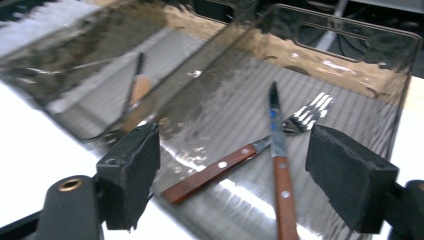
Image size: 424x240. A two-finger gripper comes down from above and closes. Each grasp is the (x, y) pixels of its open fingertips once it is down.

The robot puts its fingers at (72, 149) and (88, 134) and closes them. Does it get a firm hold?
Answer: Yes

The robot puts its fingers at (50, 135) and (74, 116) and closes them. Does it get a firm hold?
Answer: Yes

